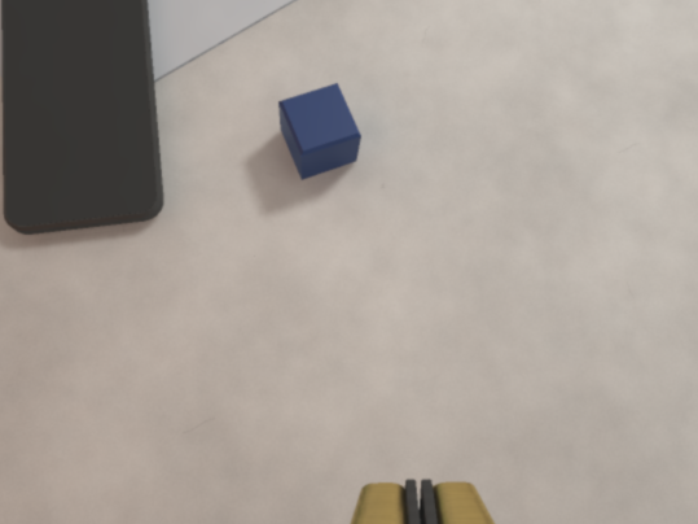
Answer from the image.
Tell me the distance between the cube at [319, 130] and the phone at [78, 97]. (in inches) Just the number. 4.7
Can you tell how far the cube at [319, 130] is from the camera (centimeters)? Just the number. 28.0
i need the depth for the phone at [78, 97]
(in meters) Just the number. 0.297
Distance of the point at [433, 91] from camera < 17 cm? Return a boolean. False
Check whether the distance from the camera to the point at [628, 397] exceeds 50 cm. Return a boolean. False
